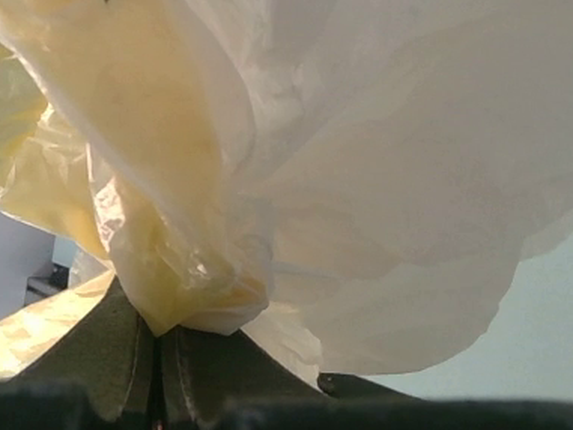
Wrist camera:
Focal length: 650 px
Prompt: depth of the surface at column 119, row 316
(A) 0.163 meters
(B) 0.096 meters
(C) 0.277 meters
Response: (B) 0.096 meters

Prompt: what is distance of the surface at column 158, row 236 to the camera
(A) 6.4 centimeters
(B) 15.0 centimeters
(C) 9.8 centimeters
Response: (C) 9.8 centimeters

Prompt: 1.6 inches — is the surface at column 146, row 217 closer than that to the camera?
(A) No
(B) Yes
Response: (A) No

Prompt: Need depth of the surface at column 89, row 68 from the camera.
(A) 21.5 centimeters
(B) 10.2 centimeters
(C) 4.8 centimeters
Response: (B) 10.2 centimeters

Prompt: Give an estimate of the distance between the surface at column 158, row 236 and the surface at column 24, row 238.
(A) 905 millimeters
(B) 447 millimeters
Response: (A) 905 millimeters

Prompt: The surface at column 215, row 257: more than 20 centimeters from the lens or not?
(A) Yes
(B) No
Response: (B) No

